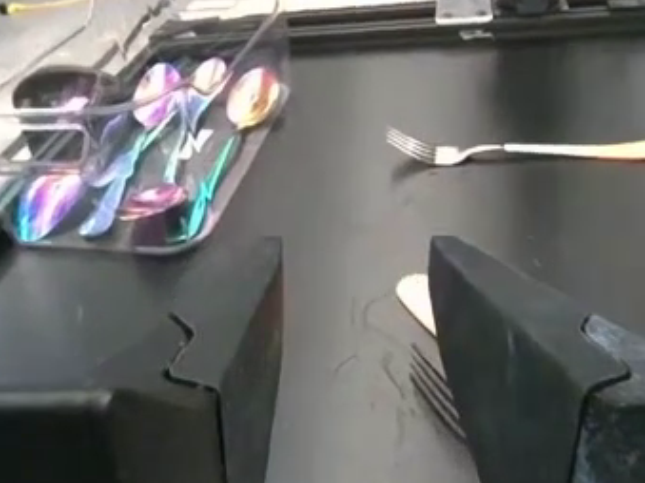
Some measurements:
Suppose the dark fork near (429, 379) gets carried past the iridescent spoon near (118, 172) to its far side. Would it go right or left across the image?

Left.

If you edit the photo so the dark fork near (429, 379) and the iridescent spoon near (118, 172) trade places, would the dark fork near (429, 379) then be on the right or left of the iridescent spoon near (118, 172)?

Left.

